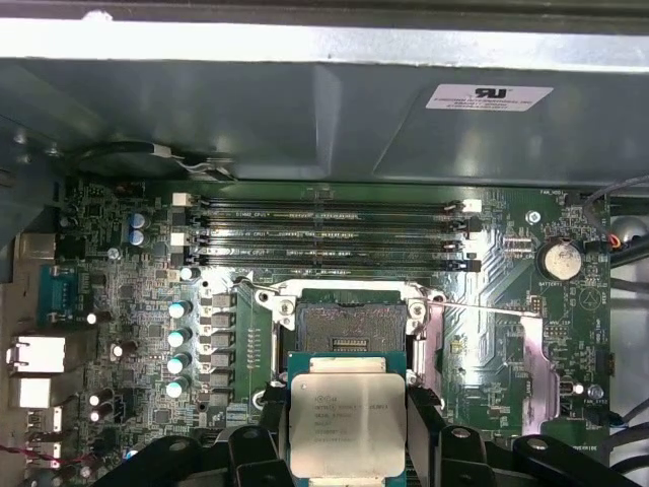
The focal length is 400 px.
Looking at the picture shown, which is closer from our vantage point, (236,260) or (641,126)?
(641,126)

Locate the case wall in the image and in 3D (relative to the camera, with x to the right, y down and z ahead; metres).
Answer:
[304,112], at (-0.006, -0.044, 0.127)

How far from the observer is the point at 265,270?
219 mm

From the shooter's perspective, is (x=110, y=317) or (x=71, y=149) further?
(x=110, y=317)

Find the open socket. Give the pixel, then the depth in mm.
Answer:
(351, 324), 215 mm

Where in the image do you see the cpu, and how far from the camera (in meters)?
[347, 421], 0.150 meters

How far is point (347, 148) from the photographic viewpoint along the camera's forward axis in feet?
0.54

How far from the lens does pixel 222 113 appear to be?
0.13m

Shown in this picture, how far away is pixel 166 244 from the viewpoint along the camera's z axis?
0.22 meters

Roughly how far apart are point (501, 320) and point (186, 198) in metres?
0.18

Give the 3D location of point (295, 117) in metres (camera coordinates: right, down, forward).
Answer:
(-0.009, -0.043, 0.132)

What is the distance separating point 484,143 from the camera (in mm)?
153

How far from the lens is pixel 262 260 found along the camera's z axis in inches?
8.61

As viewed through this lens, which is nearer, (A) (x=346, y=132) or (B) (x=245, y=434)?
(B) (x=245, y=434)

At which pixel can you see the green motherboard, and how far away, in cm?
[121, 293], 21.9 cm

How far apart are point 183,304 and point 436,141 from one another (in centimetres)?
14.9

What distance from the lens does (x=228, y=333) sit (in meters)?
0.21

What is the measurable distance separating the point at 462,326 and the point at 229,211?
14.1cm

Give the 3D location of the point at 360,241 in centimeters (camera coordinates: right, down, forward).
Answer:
(2.0, -0.4, 21.8)

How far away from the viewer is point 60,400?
0.649 feet
